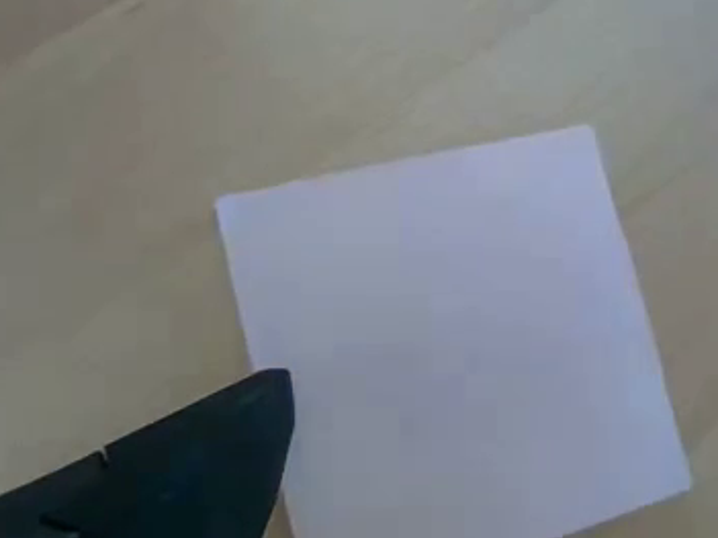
I'm checking: the surface at (518,150) further than 29 cm from the camera? Write 1 for yes and 0 for no.

0

How far is the surface at (483,536) to the surface at (199,133) (cm)? Number only.

9.3

Estimate the camera's range to the surface at (467,25). Use cm. Number only.

14.0

Please report the distance between the lens and the surface at (483,536). Use cm. Number only.

12.0

I'd like the distance from the camera to the surface at (162,287). Use cm. Number only.

12.8

For this image, is the surface at (271,219) less than 9 cm away from the camera? Write 1 for yes and 0 for no.

0

So is the surface at (199,133) further from the camera than 10 cm, would you say? Write 1 for yes and 0 for no.

1

